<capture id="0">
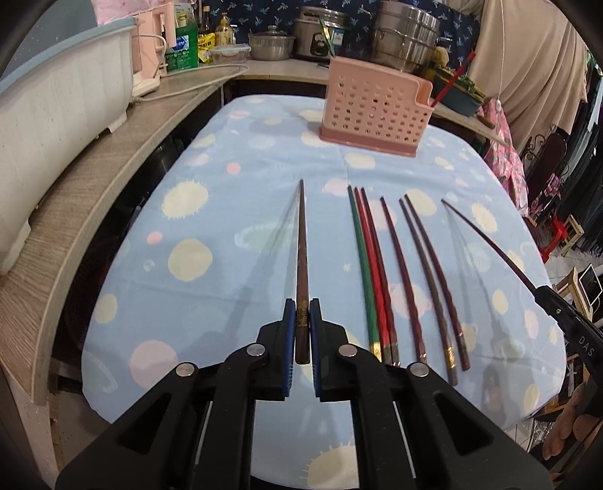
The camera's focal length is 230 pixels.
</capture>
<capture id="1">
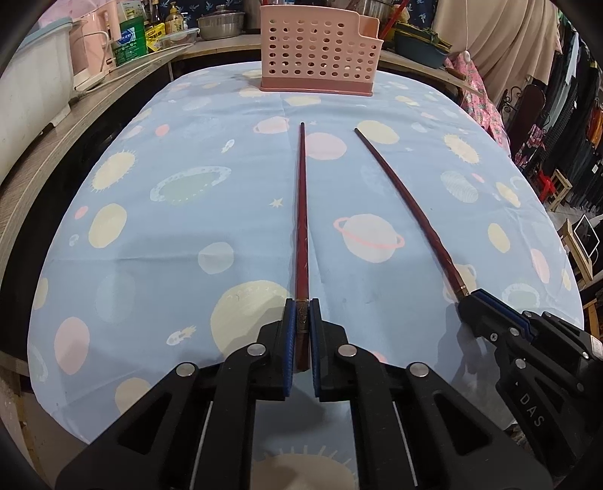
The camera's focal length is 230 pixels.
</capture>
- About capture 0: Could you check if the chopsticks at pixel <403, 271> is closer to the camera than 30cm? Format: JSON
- {"value": true}
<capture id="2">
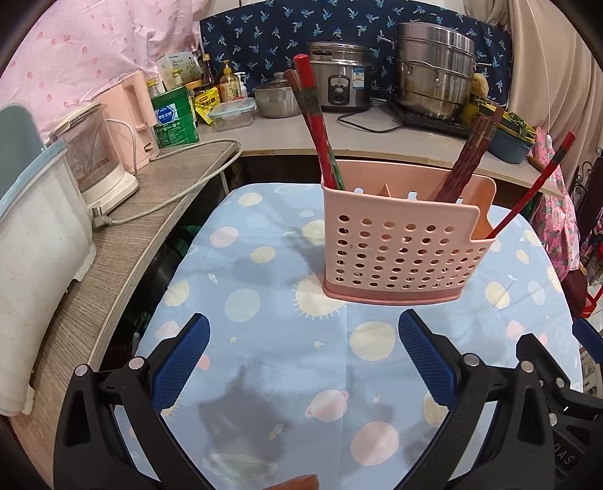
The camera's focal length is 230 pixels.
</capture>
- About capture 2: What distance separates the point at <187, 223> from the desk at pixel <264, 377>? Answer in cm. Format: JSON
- {"value_cm": 44.2}
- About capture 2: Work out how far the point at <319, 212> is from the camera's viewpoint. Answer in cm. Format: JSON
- {"value_cm": 38.0}
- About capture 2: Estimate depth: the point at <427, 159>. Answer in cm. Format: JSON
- {"value_cm": 45.4}
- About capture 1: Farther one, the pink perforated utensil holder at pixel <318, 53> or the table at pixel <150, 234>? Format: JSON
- {"value": "pink perforated utensil holder"}
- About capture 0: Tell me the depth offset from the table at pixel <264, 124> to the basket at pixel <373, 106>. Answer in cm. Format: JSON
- {"value_cm": -7.8}
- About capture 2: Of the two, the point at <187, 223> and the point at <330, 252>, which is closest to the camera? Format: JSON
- {"value": "point at <330, 252>"}
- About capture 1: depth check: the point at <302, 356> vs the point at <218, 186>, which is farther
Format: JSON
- {"value": "point at <218, 186>"}
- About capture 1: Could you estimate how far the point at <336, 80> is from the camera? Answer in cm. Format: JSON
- {"value_cm": 29.0}
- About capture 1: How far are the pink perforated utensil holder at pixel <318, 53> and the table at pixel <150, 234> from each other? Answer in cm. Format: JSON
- {"value_cm": 31.7}
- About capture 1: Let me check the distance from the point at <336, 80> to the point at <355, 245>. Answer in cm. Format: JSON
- {"value_cm": 28.8}
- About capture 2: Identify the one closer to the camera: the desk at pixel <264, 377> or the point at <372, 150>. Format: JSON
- {"value": "desk at pixel <264, 377>"}
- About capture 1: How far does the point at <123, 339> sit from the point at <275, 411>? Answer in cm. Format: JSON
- {"value_cm": 10.5}
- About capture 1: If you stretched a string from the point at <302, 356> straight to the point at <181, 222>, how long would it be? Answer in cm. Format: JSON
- {"value_cm": 12.6}
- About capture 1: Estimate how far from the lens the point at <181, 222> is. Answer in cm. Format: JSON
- {"value_cm": 15.7}
